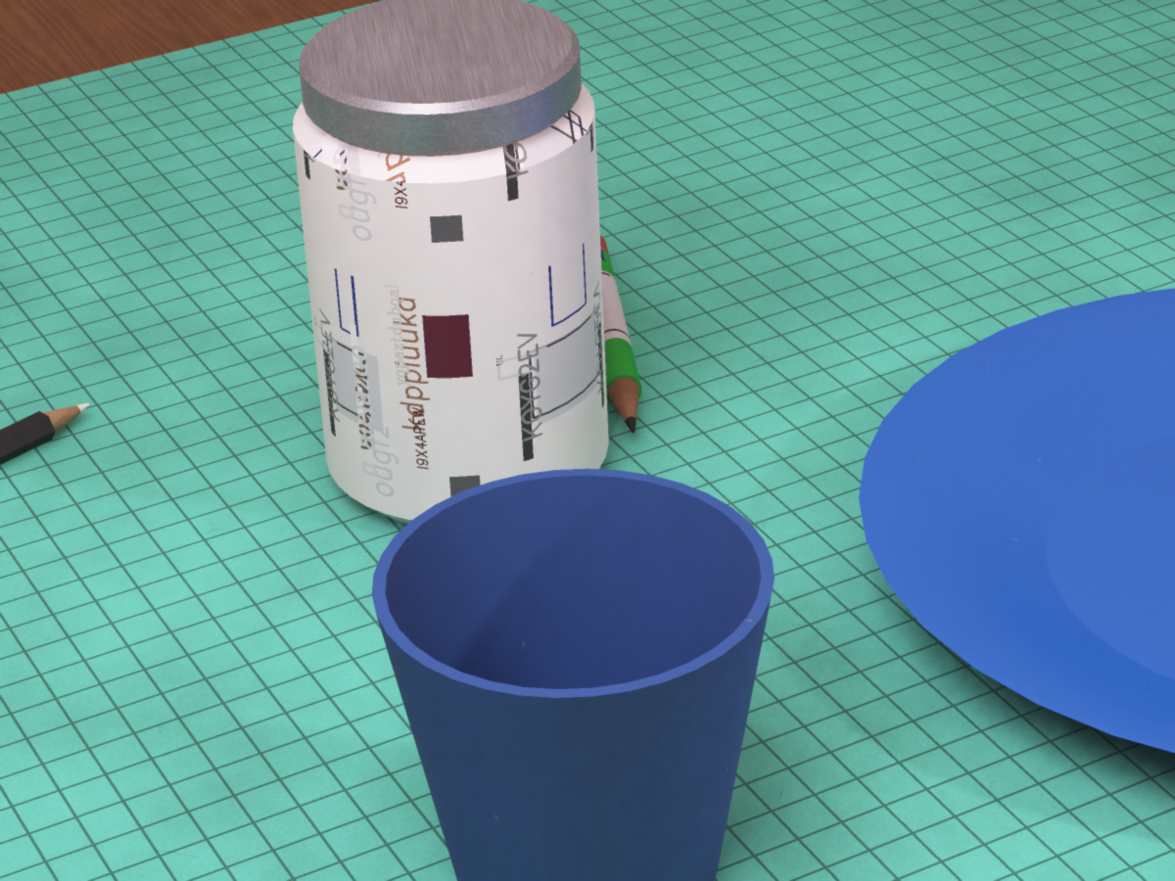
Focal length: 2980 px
(1) how far away is the cup at [573, 622] from the camera in this shot
Solution: Approximately 71.5 centimetres.
(2) how far away is the jar at [451, 248] from the camera in this shot
Solution: Approximately 77.6 centimetres.
(3) how far away is the spot at [10, 118] from the camera in this shot
Solution: Approximately 106.7 centimetres.
